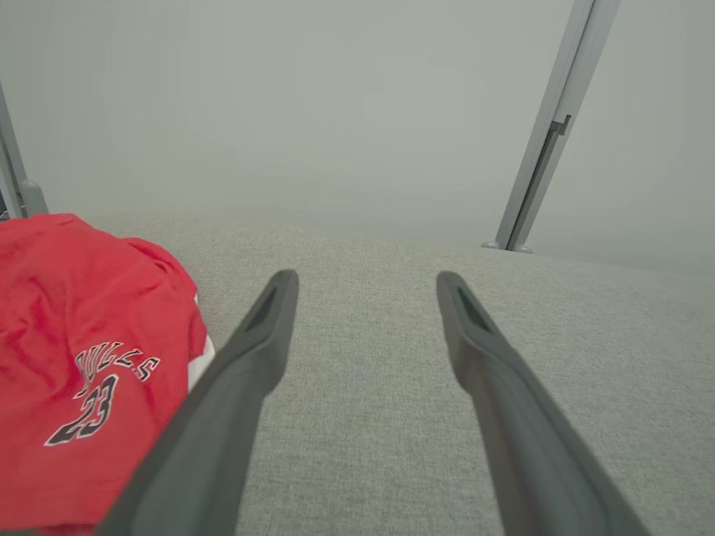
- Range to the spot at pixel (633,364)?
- 269 millimetres
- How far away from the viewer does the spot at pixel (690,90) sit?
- 558 millimetres
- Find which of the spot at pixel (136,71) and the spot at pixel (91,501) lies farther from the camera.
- the spot at pixel (136,71)
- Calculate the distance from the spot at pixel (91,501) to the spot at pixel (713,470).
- 328 millimetres
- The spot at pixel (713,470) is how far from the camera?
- 200 millimetres
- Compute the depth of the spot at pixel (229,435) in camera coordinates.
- 64 millimetres
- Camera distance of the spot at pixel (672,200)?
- 659 millimetres
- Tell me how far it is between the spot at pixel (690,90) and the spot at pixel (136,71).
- 961 millimetres
